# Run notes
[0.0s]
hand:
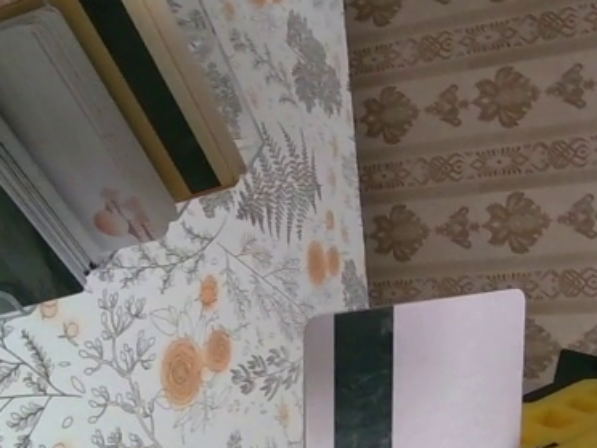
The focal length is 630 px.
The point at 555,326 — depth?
about 66.4 centimetres
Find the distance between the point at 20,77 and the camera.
about 19.9 centimetres
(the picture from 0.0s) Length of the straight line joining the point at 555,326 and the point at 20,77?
about 61.4 centimetres
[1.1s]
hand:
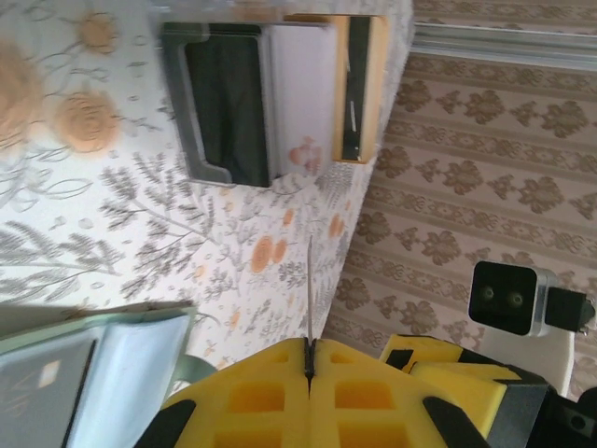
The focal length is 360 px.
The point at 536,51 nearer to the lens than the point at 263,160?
no
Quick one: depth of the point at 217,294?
about 30.9 centimetres
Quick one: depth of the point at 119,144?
about 18.2 centimetres
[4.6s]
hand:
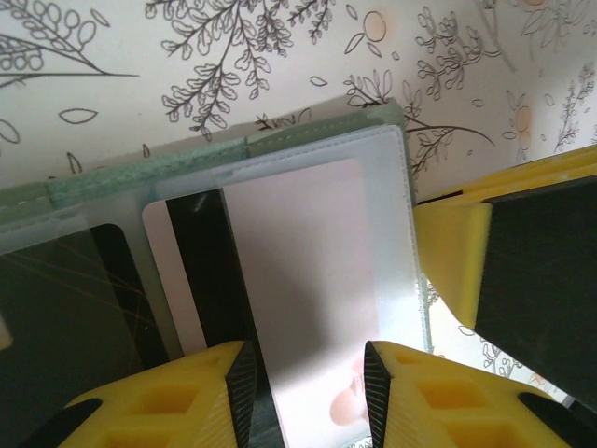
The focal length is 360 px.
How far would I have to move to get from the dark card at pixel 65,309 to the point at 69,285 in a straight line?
about 0.5 centimetres
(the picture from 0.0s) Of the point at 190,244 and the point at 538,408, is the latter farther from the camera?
no
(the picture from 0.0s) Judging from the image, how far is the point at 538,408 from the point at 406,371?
about 6.6 centimetres
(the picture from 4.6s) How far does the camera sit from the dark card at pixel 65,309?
about 7.0 centimetres
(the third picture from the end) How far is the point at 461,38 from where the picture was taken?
about 71.1 centimetres
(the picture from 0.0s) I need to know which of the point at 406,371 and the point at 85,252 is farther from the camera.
the point at 85,252
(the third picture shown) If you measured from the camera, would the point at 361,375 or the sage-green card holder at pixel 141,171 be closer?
the sage-green card holder at pixel 141,171
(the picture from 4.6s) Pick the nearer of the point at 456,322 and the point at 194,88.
the point at 194,88
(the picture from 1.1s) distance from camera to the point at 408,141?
about 73.8 centimetres
